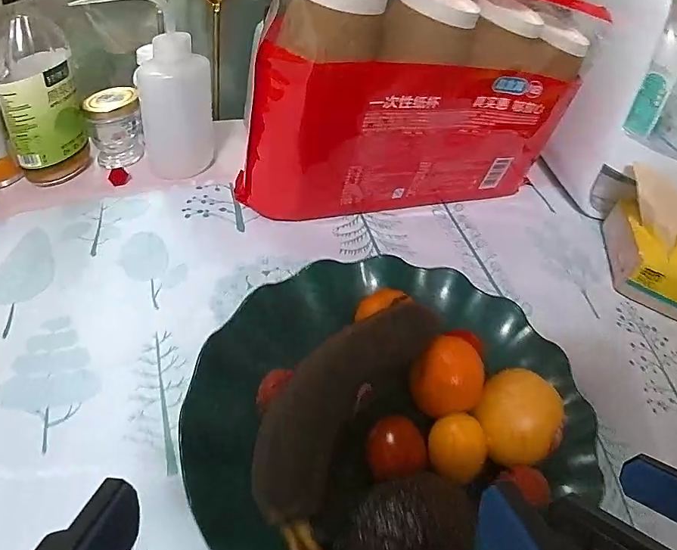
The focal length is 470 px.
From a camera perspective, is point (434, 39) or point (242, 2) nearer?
point (434, 39)

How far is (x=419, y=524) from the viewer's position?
16.4cm

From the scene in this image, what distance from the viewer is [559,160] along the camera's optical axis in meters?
0.468

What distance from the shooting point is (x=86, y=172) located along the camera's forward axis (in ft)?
1.290

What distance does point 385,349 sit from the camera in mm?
228

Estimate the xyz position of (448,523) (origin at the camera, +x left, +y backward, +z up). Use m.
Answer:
(-0.047, -0.169, -0.100)

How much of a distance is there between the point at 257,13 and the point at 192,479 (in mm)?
443

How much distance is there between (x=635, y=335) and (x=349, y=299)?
259 mm

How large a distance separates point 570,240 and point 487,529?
0.384 m

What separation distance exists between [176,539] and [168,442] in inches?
2.19

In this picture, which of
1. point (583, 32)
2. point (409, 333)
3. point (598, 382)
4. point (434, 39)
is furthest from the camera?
point (583, 32)

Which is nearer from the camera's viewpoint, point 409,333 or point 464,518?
point 464,518

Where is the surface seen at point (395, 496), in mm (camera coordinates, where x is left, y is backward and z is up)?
(-25, -176, -90)

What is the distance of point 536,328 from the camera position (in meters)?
0.330

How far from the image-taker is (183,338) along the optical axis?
279 mm

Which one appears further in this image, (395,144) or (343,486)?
(395,144)

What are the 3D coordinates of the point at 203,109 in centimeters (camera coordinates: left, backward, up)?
(11.0, -36.7, 14.4)

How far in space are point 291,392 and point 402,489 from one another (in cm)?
6.5

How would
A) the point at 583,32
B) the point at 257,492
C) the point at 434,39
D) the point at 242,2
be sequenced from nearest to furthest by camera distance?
1. the point at 257,492
2. the point at 434,39
3. the point at 583,32
4. the point at 242,2

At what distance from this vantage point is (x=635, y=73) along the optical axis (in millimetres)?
332

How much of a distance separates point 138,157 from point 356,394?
1.058 feet

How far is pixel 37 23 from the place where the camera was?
0.936 ft

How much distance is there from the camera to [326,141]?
0.307m
